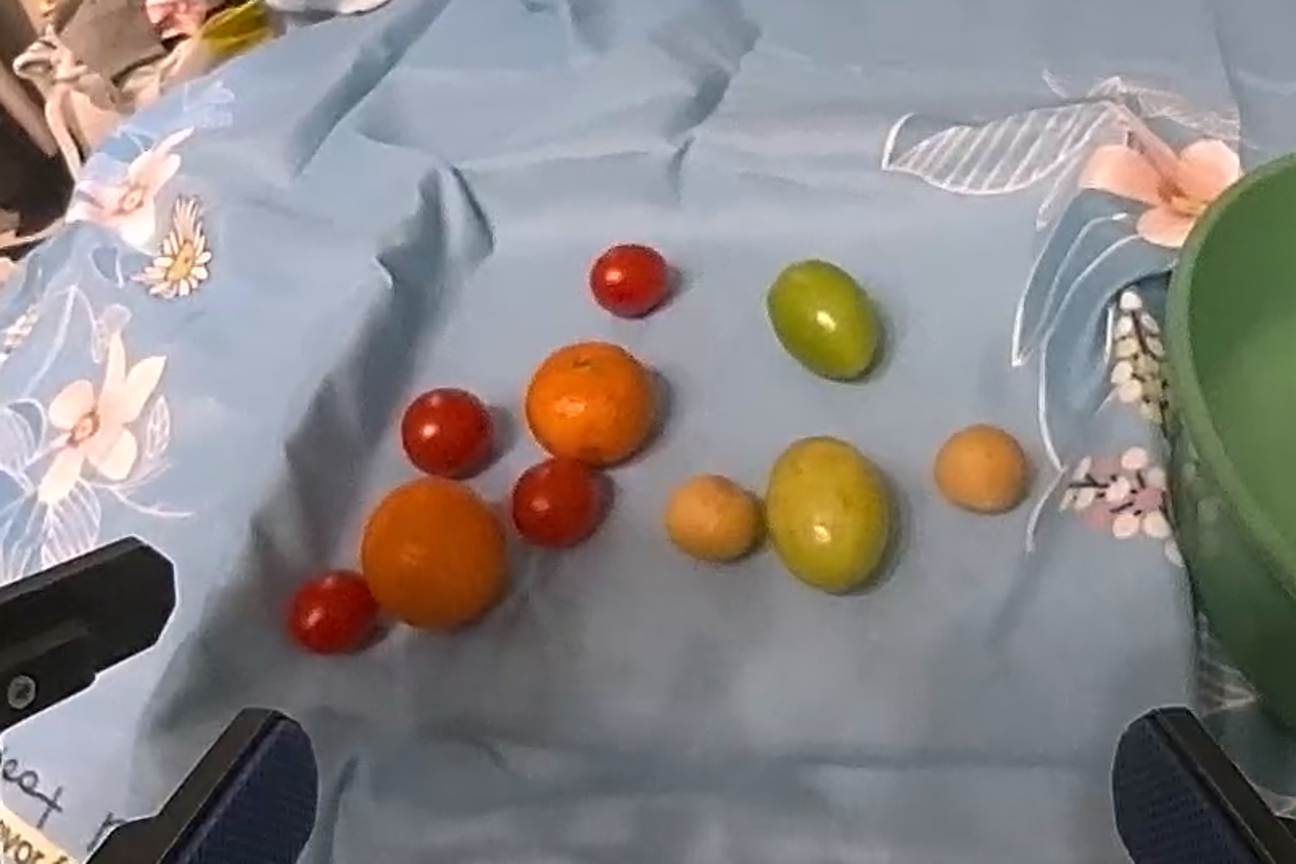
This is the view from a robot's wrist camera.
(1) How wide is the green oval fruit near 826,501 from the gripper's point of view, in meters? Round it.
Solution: 0.04 m.
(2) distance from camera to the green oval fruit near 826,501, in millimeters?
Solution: 269 mm.
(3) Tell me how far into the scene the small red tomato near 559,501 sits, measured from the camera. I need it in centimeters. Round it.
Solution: 30 cm.
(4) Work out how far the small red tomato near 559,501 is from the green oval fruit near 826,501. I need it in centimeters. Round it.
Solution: 8 cm.
